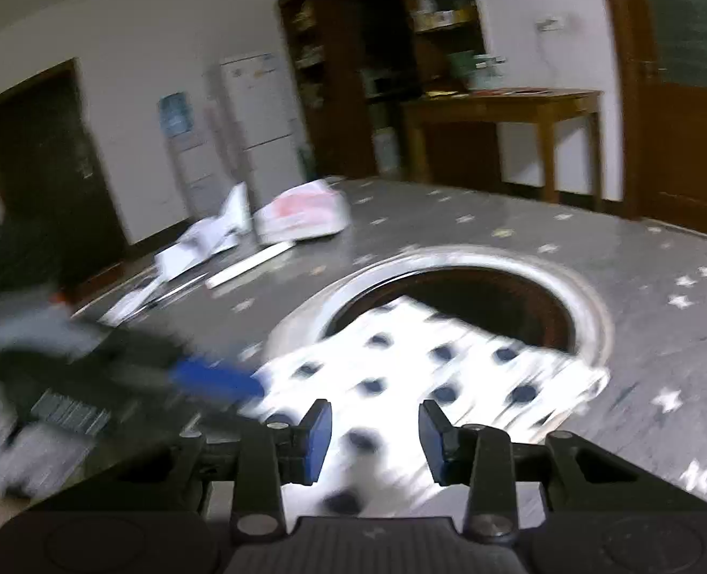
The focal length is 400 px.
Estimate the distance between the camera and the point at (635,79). 5 ft
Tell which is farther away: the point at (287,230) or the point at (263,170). the point at (263,170)
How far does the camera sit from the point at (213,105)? 10 ft
